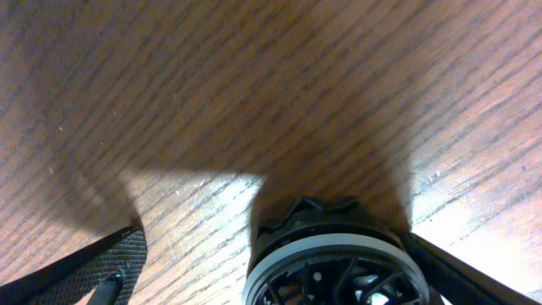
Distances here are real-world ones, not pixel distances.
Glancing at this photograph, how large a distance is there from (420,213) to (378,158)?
0.03m

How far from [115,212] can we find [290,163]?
62 millimetres

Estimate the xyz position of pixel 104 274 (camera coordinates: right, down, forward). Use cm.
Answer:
(-4.5, 3.4, 7.5)

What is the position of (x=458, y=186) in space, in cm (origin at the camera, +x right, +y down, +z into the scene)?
(6.0, 1.1, 8.6)

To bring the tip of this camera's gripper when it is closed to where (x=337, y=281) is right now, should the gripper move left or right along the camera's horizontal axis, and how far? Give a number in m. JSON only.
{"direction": "right", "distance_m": 0.019}

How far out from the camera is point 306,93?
0.08 m

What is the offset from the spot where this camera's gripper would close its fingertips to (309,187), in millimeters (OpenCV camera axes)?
(13, -23, -7)

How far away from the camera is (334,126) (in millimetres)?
79

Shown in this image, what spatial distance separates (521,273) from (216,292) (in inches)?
4.46

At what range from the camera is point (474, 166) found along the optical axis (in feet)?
0.27

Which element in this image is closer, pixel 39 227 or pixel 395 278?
pixel 395 278

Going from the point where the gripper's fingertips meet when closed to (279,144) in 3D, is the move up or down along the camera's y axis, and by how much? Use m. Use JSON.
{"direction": "up", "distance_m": 0.037}

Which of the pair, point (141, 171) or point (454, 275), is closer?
point (454, 275)

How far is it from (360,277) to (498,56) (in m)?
0.07

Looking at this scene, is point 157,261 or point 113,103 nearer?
point 113,103

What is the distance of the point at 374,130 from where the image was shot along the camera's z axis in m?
0.08

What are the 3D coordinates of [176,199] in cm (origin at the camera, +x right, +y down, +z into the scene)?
(-3.0, 1.6, 9.0)

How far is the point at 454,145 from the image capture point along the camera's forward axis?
81 mm

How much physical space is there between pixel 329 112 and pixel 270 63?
0.84 inches

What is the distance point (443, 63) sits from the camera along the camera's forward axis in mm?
72

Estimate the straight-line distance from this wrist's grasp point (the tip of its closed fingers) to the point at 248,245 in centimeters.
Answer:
0.7

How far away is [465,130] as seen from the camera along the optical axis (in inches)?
3.12

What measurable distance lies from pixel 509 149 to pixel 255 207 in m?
0.08

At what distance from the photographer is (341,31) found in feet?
0.23

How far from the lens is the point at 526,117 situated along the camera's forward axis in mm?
77
